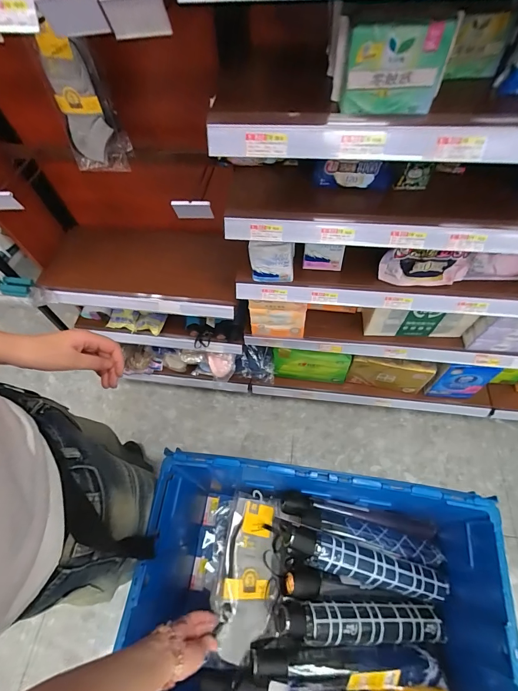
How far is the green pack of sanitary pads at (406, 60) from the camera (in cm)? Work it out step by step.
Endpoints: (340, 112), (457, 18)
Physical span: about 19.9 cm
Apparent span = sqrt((457 - 340)^2 + (112 - 18)^2) = 150 px
Focal length: about 330 px
Depth = focal length * physical span / apparent span = 330 * 19.9 / 150 = 43.8 cm
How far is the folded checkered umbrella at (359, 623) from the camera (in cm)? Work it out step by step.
Endpoints: (273, 623), (443, 627)
Physical span: about 30.0 cm
Apparent span = sqrt((443 - 273)^2 + (627 - 623)^2) = 170 px
Depth = focal length * physical span / apparent span = 330 * 30.0 / 170 = 58.2 cm
